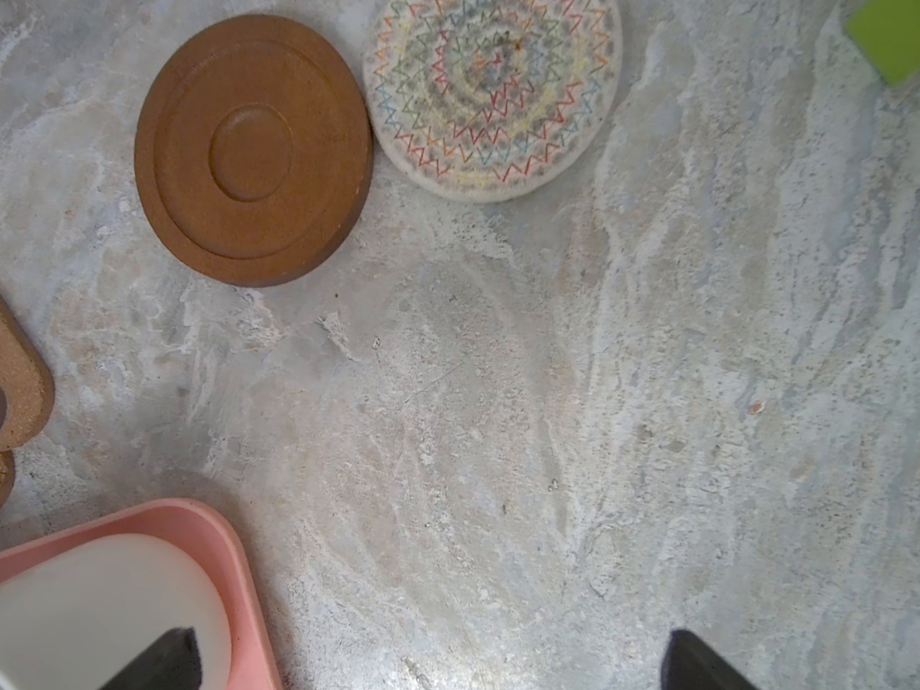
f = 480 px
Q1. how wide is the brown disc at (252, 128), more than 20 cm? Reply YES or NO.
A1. NO

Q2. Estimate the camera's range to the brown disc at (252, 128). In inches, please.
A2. 8.5 in

